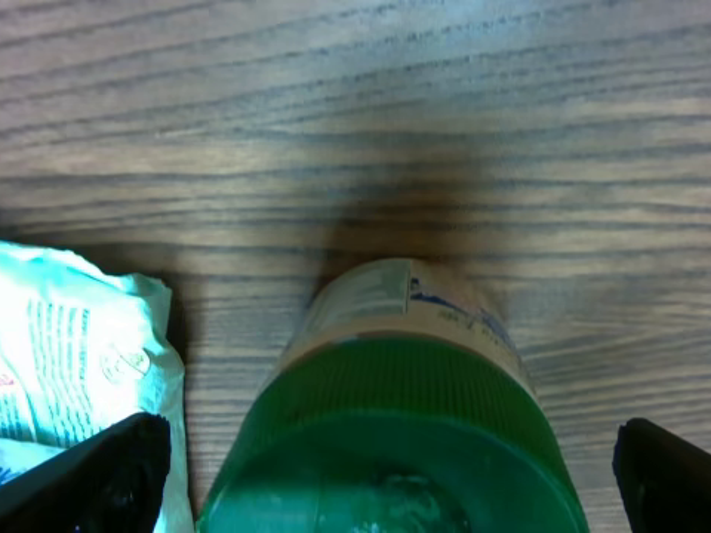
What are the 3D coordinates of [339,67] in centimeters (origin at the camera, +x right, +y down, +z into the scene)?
(-0.4, -5.6, 13.6)

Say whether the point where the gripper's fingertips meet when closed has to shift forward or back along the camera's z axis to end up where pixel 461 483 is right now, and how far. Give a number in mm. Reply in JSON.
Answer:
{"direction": "back", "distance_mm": 23}

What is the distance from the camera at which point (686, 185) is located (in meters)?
0.133

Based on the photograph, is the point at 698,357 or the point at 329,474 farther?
the point at 698,357

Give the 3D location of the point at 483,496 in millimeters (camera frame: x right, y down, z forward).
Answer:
(20, 35, 72)

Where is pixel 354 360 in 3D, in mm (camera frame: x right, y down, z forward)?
(0, 16, 83)

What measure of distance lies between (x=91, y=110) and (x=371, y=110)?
8.3 centimetres

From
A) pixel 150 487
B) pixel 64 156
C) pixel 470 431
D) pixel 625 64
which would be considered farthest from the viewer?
pixel 64 156

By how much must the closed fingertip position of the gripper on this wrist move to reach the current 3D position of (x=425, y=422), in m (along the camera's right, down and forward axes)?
(0.003, -0.012, -0.025)

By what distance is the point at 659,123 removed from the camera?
0.424 feet

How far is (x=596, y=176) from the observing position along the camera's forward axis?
135mm

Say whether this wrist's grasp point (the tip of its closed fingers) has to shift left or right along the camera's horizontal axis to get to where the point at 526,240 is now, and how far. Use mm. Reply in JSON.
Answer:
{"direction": "right", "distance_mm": 45}

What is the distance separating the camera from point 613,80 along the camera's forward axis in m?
0.128

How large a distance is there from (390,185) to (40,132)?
10.7 cm

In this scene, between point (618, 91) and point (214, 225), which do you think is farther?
point (214, 225)

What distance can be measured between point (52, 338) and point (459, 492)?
0.118 metres

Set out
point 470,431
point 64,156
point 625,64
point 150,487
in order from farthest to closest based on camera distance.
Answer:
point 64,156 > point 625,64 > point 150,487 > point 470,431

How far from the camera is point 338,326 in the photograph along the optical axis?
100 millimetres

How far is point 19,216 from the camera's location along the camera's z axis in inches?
6.33

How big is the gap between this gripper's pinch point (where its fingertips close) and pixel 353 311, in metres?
0.028

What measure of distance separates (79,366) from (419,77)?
0.124m

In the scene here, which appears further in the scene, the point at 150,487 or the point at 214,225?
the point at 214,225

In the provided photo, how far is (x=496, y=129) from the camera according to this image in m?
0.135

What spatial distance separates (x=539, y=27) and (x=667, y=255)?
7.7 centimetres

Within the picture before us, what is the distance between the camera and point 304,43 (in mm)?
136

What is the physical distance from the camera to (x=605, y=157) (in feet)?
0.438

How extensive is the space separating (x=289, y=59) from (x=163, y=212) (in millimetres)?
61
